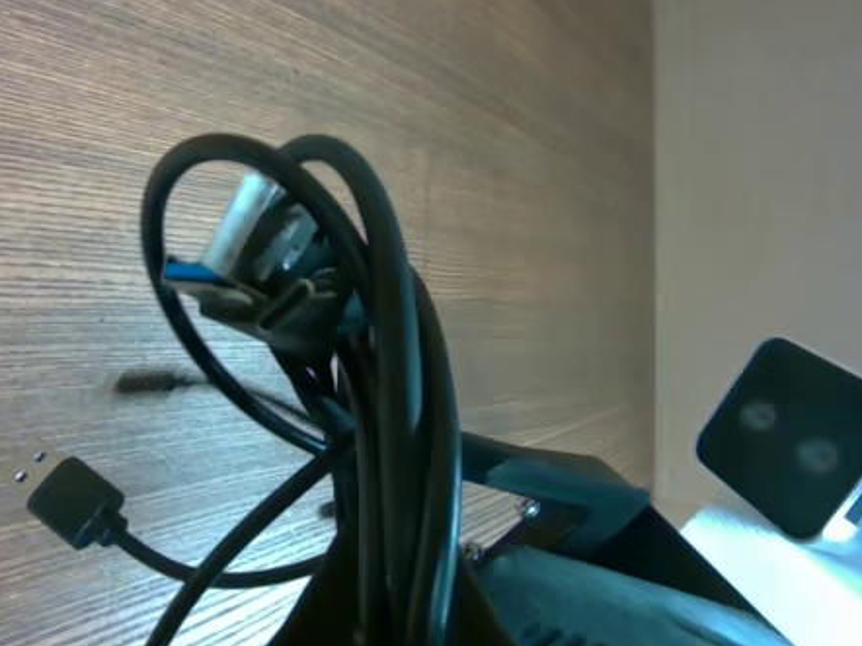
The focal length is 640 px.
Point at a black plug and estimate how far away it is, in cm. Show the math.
Position in the image: (77, 500)
Endpoints: (20, 458), (114, 533)
Span in the image = sqrt((114 - 20)^2 + (533 - 458)^2) = 120 px
Physical span: about 4.8 cm
Depth = focal length * physical span / span in the image = 640 * 4.8 / 120 = 25.6 cm
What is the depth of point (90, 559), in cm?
24.9
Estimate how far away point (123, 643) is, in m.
0.260
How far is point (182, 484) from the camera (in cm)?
28.0
